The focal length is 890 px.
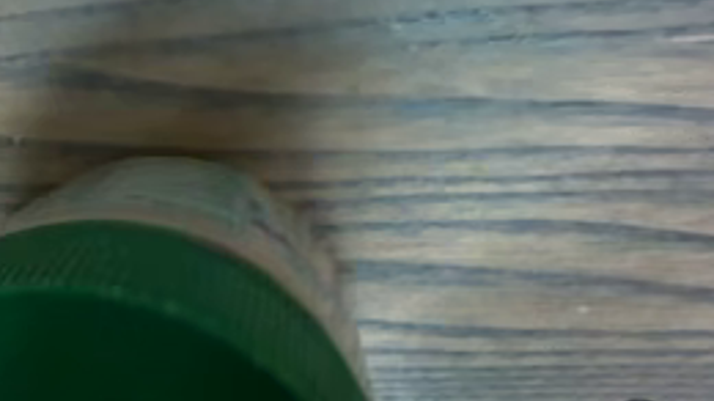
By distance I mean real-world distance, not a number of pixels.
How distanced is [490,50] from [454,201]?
28mm

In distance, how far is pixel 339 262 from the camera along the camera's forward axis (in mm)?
168

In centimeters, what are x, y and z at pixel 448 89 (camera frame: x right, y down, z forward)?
(1.6, -2.0, 16.4)

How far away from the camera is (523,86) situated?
16.6 centimetres

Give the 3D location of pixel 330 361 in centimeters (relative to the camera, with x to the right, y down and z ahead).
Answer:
(-0.3, 1.6, 9.5)

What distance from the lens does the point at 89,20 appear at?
0.511 ft

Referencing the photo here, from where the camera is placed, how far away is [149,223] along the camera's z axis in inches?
3.92

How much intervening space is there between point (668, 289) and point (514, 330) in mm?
28

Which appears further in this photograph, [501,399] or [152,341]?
[501,399]

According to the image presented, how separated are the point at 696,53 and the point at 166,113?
93 millimetres

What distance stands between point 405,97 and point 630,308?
55mm

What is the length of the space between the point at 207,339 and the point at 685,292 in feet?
0.382

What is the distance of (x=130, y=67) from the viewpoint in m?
0.158

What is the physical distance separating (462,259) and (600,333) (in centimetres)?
2.8

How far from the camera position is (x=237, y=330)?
0.084 meters

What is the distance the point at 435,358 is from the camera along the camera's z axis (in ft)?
0.568

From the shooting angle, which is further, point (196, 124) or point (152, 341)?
point (196, 124)

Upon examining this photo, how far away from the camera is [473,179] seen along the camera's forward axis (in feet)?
0.550

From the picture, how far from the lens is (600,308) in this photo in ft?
0.571

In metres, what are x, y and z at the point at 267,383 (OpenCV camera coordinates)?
(-0.008, 0.017, 0.084)
